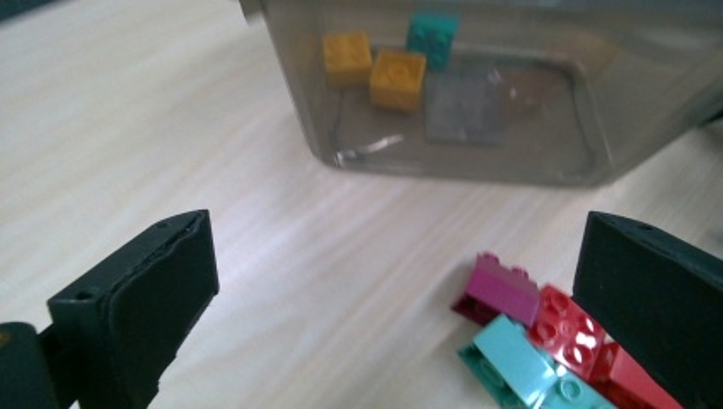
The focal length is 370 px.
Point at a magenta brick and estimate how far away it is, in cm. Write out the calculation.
Location: (500, 292)
Opposite edges: (469, 280), (534, 314)
Size in pixels = sqrt((534 - 469)^2 + (314 - 280)^2) = 73 px
True size ≈ 3.1 cm
Depth = focal length * true size / size in pixels = 370 * 3.1 / 73 = 15.7 cm
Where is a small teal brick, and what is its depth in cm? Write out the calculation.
Location: (432, 29)
Opposite edges: (409, 36), (450, 44)
Size in pixels = sqrt((450 - 409)^2 + (44 - 36)^2) = 42 px
True size ≈ 1.6 cm
Depth = focal length * true size / size in pixels = 370 * 1.6 / 42 = 14.1 cm
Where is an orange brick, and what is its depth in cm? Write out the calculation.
Location: (347, 53)
Opposite edges: (324, 62), (370, 57)
Size in pixels = sqrt((370 - 324)^2 + (62 - 57)^2) = 46 px
True size ≈ 1.9 cm
Depth = focal length * true size / size in pixels = 370 * 1.9 / 46 = 15.3 cm
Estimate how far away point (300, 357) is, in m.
0.18
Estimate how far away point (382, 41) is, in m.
0.14
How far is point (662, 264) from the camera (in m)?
0.07
